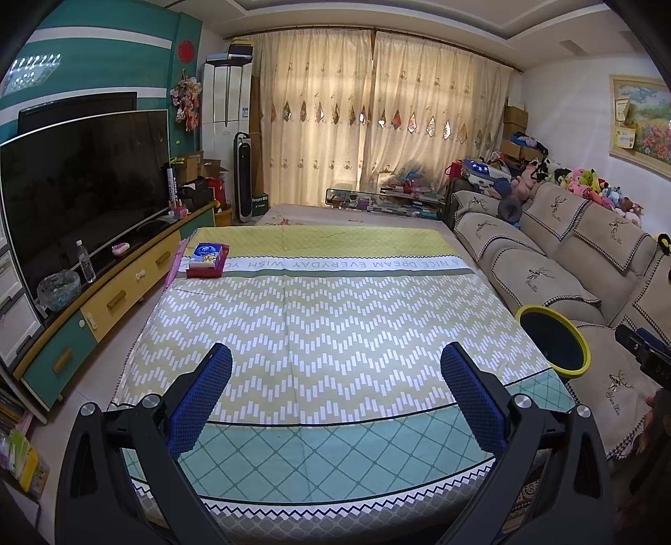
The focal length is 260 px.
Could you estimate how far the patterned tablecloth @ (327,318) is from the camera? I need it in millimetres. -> 363 mm
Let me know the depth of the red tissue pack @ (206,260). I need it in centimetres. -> 42.3 cm
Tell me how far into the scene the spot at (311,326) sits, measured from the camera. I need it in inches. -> 13.6 in
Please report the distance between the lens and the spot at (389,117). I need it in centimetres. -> 240.6 cm
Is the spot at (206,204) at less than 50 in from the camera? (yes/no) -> no
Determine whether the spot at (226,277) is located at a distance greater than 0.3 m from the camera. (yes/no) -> yes
